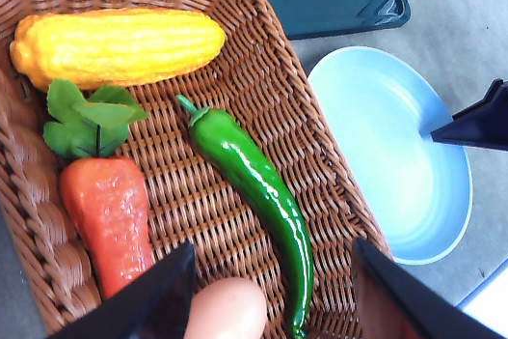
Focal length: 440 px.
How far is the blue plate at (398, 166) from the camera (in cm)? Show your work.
Real size: about 20.6 cm
Opposite edges: (353, 46), (452, 248)
Apparent size = sqrt((452 - 353)^2 + (248 - 46)^2) = 225 px
Depth = focal length * real size / apparent size = 440 * 20.6 / 225 = 40.3 cm
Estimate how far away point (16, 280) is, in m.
0.236
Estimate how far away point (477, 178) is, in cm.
48.4
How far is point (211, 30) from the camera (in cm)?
30.2
